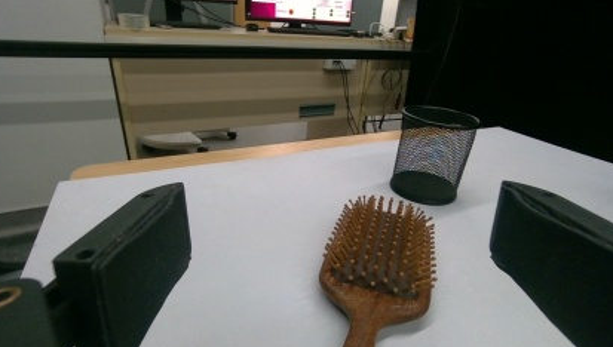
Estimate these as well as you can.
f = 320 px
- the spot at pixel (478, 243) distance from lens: 0.313 metres
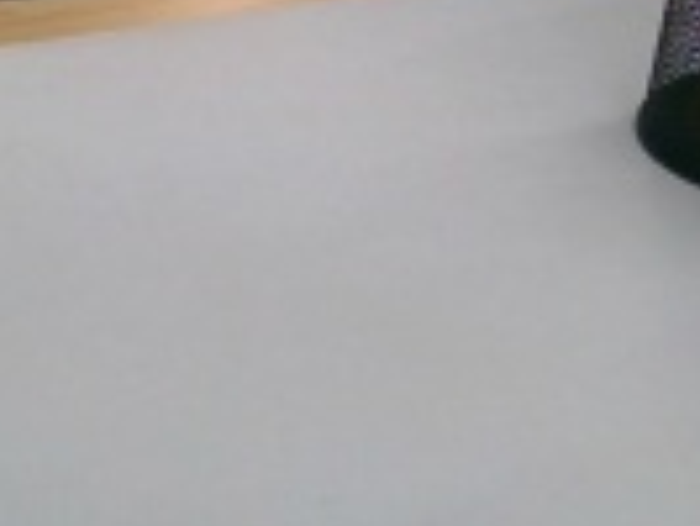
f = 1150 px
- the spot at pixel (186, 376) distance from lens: 0.266 metres
